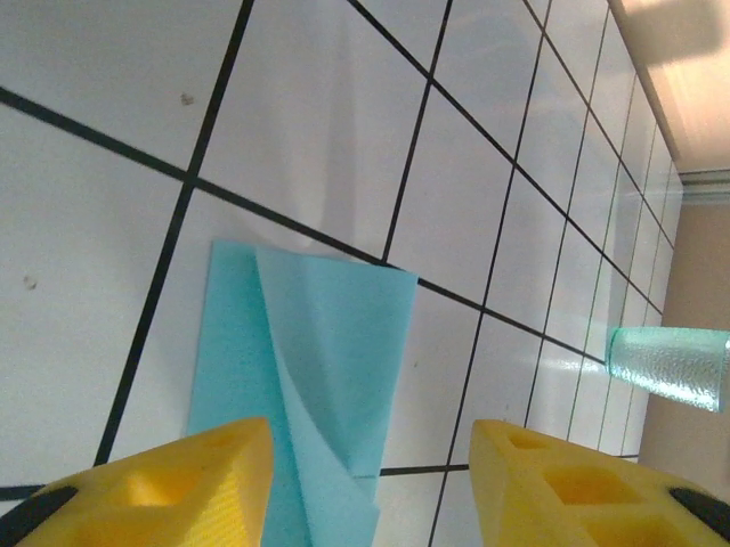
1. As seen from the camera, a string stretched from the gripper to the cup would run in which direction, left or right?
right
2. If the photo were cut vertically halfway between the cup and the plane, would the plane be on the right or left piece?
left
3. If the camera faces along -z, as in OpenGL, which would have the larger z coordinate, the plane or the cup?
the plane
